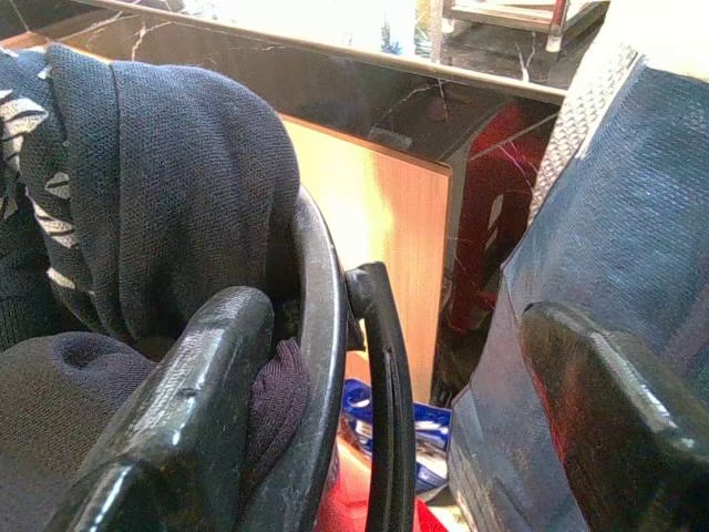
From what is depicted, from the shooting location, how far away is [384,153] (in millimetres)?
526

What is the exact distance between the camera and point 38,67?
10.9 cm

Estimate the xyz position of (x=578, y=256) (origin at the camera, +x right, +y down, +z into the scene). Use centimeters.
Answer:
(14.8, -0.5, 30.9)

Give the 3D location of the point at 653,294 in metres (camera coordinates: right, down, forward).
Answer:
(0.172, 0.018, 0.266)

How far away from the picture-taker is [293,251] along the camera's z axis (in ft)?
0.449

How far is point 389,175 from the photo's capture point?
1.788 feet

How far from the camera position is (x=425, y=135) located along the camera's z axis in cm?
47.3

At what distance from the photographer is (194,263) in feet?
0.406

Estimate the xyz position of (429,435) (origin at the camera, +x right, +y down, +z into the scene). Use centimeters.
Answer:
(10.9, 27.9, 73.6)

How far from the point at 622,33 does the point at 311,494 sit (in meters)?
0.276

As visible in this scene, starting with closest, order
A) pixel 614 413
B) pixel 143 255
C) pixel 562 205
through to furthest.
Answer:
pixel 614 413, pixel 143 255, pixel 562 205

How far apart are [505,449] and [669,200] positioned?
308 mm

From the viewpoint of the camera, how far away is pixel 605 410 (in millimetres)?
70

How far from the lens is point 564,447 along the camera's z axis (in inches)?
3.31

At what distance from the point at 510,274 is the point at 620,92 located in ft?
0.776

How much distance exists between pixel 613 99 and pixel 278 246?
0.742ft

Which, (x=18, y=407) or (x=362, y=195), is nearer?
(x=18, y=407)

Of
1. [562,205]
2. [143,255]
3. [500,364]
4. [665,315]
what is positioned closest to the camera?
[143,255]

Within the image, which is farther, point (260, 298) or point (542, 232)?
point (542, 232)

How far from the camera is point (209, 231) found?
0.123 meters

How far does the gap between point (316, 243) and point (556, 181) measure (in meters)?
0.284

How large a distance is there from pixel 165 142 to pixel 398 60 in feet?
1.213

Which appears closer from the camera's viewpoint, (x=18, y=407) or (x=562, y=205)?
(x=18, y=407)
